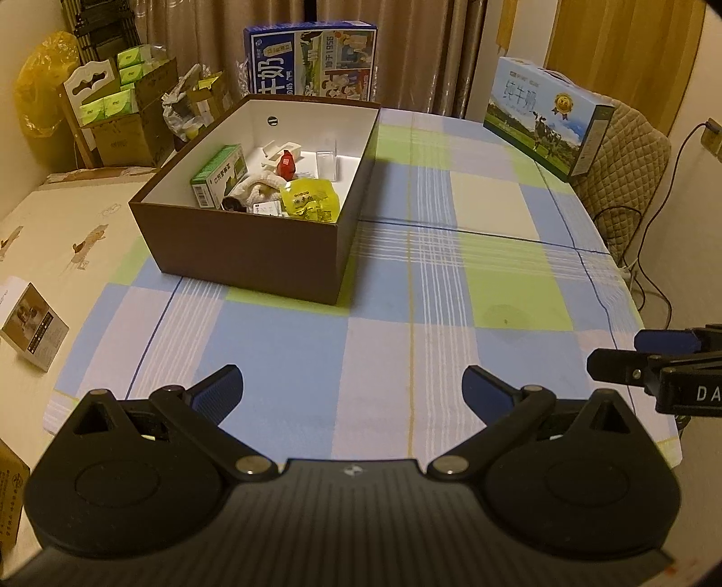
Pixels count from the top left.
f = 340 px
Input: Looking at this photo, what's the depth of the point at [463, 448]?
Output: 6 cm
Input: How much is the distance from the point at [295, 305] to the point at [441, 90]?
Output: 149 cm
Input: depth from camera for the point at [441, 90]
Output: 140 cm
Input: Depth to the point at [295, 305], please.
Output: 38 cm
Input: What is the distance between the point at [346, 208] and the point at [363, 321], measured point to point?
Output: 12 cm
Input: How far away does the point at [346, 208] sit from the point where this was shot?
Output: 33 cm
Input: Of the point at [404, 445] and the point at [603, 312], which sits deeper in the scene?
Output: The point at [603, 312]
